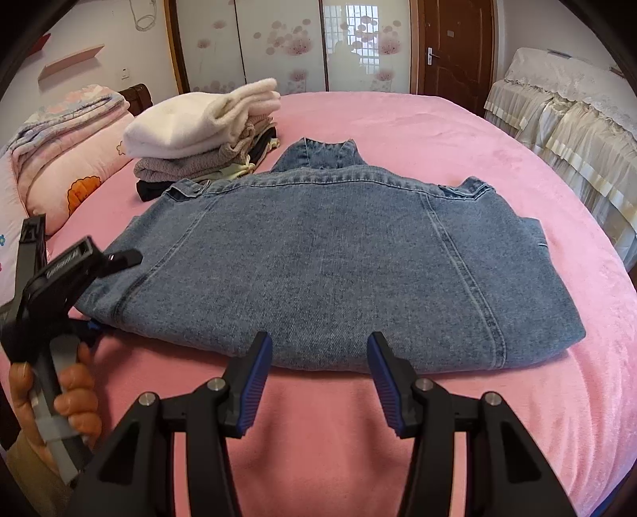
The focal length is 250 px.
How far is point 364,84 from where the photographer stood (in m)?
1.50

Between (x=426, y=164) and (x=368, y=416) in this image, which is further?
(x=426, y=164)

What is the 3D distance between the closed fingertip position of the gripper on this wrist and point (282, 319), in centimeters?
4.2

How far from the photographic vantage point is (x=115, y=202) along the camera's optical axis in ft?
1.38

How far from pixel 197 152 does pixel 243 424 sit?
419 millimetres

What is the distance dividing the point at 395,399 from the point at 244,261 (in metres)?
0.17

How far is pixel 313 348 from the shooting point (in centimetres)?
14.9

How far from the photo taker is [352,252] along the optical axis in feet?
0.69

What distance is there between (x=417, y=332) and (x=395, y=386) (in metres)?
0.08

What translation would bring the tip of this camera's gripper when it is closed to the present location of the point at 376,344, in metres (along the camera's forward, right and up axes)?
(-0.025, 0.025, 0.005)

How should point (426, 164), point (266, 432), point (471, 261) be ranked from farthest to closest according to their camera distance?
point (426, 164), point (471, 261), point (266, 432)

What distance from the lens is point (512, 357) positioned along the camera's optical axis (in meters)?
0.13

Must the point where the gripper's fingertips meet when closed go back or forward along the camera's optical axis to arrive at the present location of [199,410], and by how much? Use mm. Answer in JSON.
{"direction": "back", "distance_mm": 69}

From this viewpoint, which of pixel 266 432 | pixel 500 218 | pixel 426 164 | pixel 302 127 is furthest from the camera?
pixel 302 127

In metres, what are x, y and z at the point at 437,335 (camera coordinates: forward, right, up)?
(0.147, 0.080, -0.041)

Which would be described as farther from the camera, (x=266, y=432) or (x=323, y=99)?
(x=323, y=99)

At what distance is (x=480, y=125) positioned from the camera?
59.9 centimetres

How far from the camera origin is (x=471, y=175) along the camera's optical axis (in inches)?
13.24

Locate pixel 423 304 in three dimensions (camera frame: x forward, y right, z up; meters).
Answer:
(0.168, 0.077, -0.022)

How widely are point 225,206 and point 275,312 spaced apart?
17.6cm

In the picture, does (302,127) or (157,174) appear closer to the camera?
(157,174)

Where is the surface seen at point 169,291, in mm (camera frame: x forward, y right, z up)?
(189, -133, -16)

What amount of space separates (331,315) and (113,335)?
224 mm

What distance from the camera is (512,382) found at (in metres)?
0.13

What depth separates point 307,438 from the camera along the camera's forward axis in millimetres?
127

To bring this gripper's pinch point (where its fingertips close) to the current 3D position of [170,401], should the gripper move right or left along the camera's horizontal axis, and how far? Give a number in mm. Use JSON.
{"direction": "left", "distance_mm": 54}

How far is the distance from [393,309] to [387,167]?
10.99 inches
